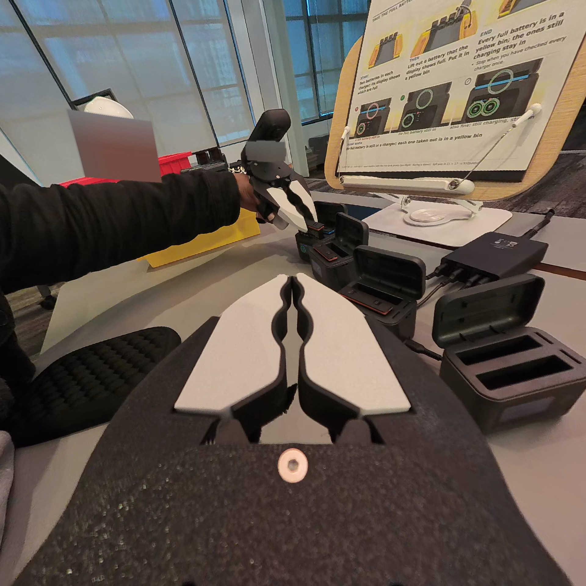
Give me the range from the camera to the spot at pixel (539, 269).
[A] 12 in
[B] 18 in
A
Check whether the distance from the camera to the spot at pixel (570, 317) is below 5 in.
[A] No
[B] Yes
A
closer to camera: the spot at pixel (170, 363) or the spot at pixel (29, 290)?
[A] the spot at pixel (29, 290)
[B] the spot at pixel (170, 363)
B
The spot at pixel (231, 71) is how far from the camera?
[A] 141 in
[B] 83 in
A
Can you tell me whether the spot at pixel (414, 177) or the spot at pixel (287, 74) is closer to the camera?
[A] the spot at pixel (287, 74)
[B] the spot at pixel (414, 177)
B
How far would I have to move to get from the spot at pixel (539, 269) to the spot at pixel (287, 74) in a straight line?
[A] 869 in
[B] 306 in
[C] 181 in
[D] 516 in
C
How far off is the spot at pixel (231, 71) from the spot at pixel (29, 290)?
[A] 41 in
[B] 79 in
[C] 151 in
[D] 288 in
C
